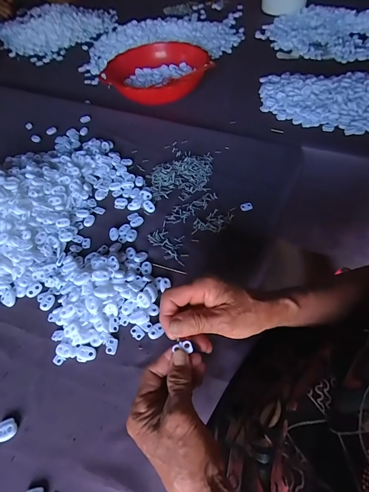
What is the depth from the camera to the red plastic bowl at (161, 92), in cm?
72.1
